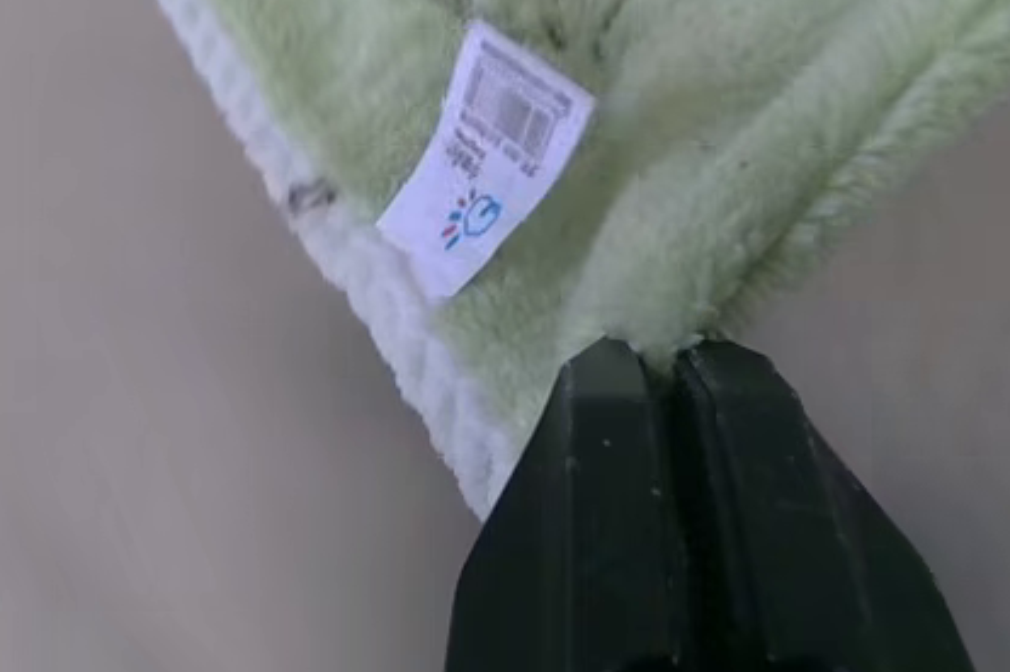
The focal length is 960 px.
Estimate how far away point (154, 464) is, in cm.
15.7
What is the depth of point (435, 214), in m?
0.126
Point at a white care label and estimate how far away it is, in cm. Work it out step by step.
Pixel: (486, 161)
Endpoints: (426, 294), (536, 56)
Size in pixels = √((536 − 426)² + (294 − 56)²) = 262 px
Physical size ≈ 3.5 cm
Distance = focal length × physical size / size in pixels = 960 × 3.5 / 262 = 12.8 cm
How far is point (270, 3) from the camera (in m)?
0.152
